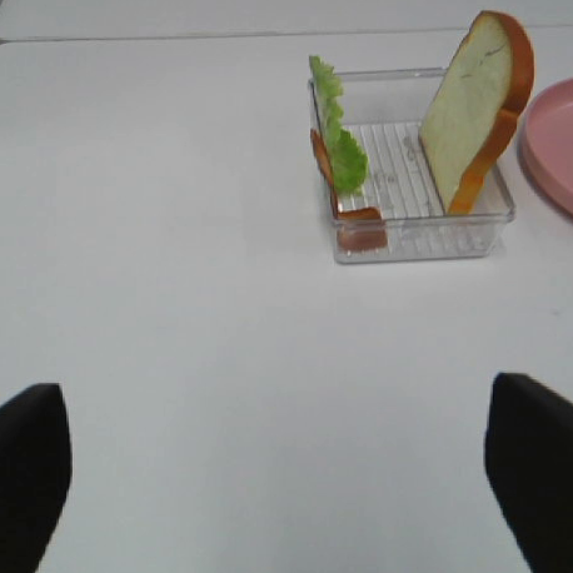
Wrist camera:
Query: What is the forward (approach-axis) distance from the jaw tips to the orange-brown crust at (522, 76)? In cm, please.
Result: 33.8 cm along the approach axis.
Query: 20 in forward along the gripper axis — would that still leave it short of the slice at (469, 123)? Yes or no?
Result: no
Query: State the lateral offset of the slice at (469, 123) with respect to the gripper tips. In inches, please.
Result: Maybe 6.1 in right.
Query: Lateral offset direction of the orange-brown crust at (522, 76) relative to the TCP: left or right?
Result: Pretty sure it's right.
